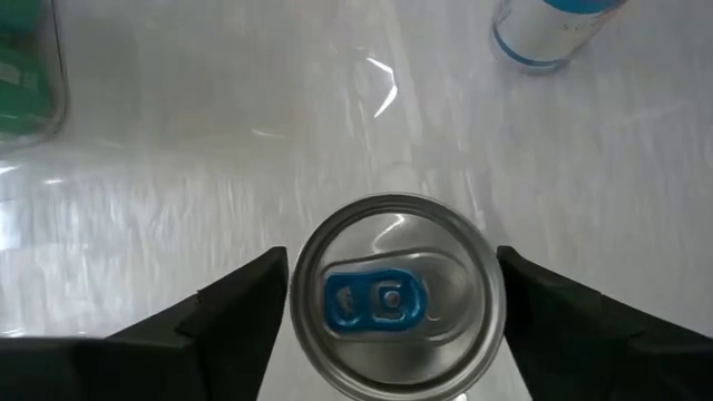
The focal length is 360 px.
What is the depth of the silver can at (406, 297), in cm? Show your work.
Real size ≈ 5.3 cm
Edges: (290, 297), (504, 297)
Size in pixels = 504 − 290 = 214 px
Distance from the camera = focal length × real size ÷ size in pixels = 360 × 5.3 ÷ 214 = 8.9 cm
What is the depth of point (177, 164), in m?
0.243
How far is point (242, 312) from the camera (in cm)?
7.3
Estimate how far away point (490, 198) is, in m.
0.217
